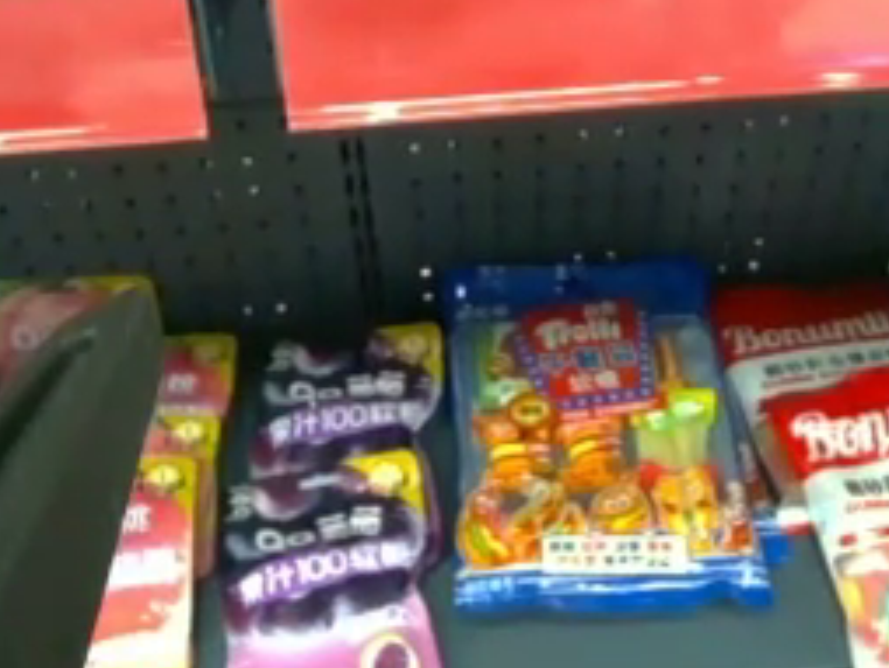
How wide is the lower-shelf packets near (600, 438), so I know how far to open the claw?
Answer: 15.7 centimetres
